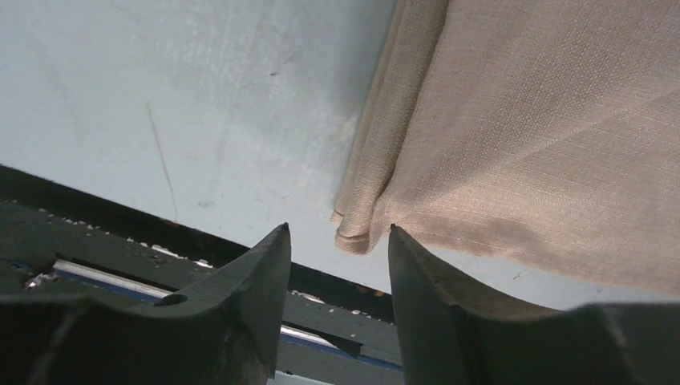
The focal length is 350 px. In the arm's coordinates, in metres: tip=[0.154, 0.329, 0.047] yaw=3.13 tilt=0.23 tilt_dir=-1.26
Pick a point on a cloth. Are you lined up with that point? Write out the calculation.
Cloth: at (516, 160)
Where the gripper would land: (344, 186)
Error right in the picture ≈ 0.082 m
Error up in the picture ≈ 0.017 m
Picture right, in the arm's axes = (cos(yaw), sin(yaw)) = (cos(3.13), sin(3.13)) = (-1.000, 0.012)
Picture up, in the arm's axes = (-sin(yaw), cos(yaw)) = (-0.012, -1.000)
Move = error right × picture right + error up × picture up = 0.082 × (-1.000, 0.012) + 0.017 × (-0.012, -1.000) = (-0.082, -0.016) m
Target = tip + move = (0.154, 0.329) + (-0.082, -0.016) = (0.072, 0.313) m
Distance to move = √((-0.082)² + (-0.016)²) = 0.084 m
Lined up (within 0.02 m)? 0.084 ≥ 0.02, so no
